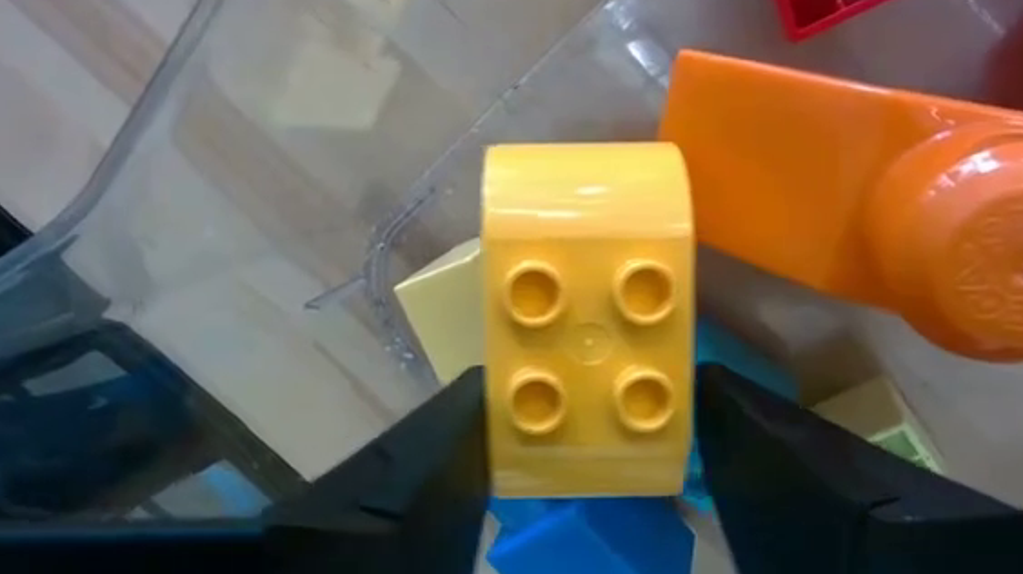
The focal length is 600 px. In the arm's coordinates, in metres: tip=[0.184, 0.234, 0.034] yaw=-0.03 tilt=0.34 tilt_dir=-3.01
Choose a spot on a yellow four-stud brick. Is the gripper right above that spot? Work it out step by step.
Yellow four-stud brick: at (585, 344)
Where the gripper would land: (607, 397)
Gap right in the picture ~ -0.001 m
Gap up in the picture ~ 0.019 m
Picture right, in the arm's axes = (cos(yaw), sin(yaw)) = (cos(-0.03), sin(-0.03)) = (1.000, -0.030)
Picture up, in the arm's axes = (-sin(yaw), cos(yaw)) = (0.030, 1.000)
Move = gap right * picture right + gap up * picture up = -0.001 * (1.000, -0.030) + 0.019 * (0.030, 1.000) = (0.000, 0.019) m
Target = tip + move = (0.184, 0.234) + (0.000, 0.019) = (0.184, 0.253) m
Distance to move = sqrt(0.000**2 + 0.019**2) = 0.019 m
Lined up (within 0.02 m)? 0.019 < 0.02, so yes
